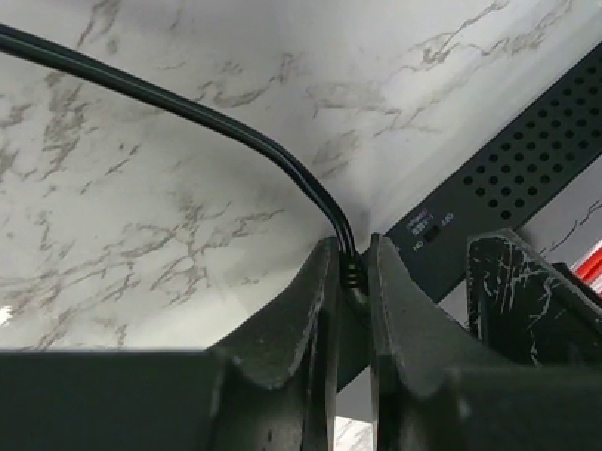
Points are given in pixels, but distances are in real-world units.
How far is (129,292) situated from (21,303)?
0.065 feet

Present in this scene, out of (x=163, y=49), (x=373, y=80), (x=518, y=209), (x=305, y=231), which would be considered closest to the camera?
(x=163, y=49)

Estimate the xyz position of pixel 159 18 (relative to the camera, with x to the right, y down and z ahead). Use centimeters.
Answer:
(-1.9, -2.8, 7.8)

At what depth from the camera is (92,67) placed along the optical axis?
0.08 m

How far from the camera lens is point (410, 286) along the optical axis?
0.358 feet

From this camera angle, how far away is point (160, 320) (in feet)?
0.43

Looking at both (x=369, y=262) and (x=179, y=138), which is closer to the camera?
(x=179, y=138)

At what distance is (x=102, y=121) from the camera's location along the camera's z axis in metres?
0.09

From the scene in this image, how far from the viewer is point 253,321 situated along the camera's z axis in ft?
0.31

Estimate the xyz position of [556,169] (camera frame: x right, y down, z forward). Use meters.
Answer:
(0.074, -0.016, 0.160)

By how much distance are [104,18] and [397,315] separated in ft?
0.20

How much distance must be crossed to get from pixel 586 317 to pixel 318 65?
84 millimetres

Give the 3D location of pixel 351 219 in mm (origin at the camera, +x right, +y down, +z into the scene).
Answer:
(13, -2, 148)

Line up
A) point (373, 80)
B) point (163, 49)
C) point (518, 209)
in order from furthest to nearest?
point (518, 209)
point (373, 80)
point (163, 49)

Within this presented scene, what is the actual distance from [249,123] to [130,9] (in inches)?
1.25

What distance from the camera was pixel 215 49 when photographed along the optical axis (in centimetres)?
8.7

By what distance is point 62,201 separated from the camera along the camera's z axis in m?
0.09

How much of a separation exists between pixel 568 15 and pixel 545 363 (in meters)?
0.09

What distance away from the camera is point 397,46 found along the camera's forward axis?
110 mm

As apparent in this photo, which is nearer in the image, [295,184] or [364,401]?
[295,184]

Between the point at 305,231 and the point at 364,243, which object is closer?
the point at 305,231

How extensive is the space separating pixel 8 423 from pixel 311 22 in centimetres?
7.6

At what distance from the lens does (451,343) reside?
83 mm
